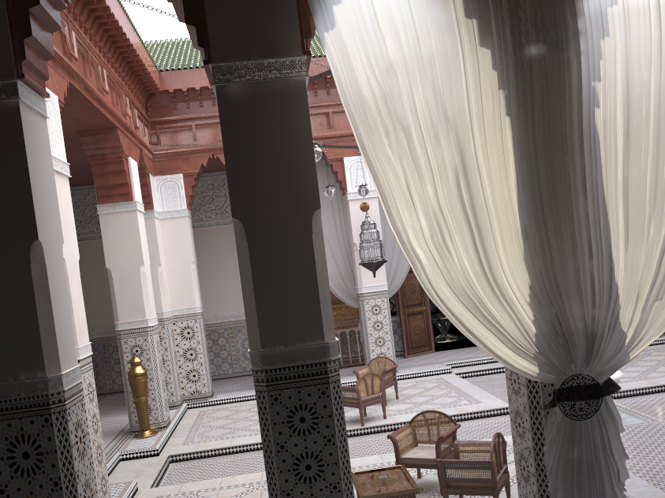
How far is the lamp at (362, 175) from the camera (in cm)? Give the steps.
Edges: (358, 154), (364, 197)
Real size ~ 30.8 cm
Size in pixels = sqrt((364 - 358)**2 + (197 - 154)**2) = 43 px
Focal length ~ 700 px
Depth = focal length * real size / size in pixels = 700 * 30.8 / 43 = 501.4 cm
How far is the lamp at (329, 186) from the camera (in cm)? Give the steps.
Edges: (324, 147), (327, 197)
Real size ~ 33.5 cm
Size in pixels = sqrt((327 - 324)**2 + (197 - 147)**2) = 50 px
Depth = focal length * real size / size in pixels = 700 * 33.5 / 50 = 469.0 cm
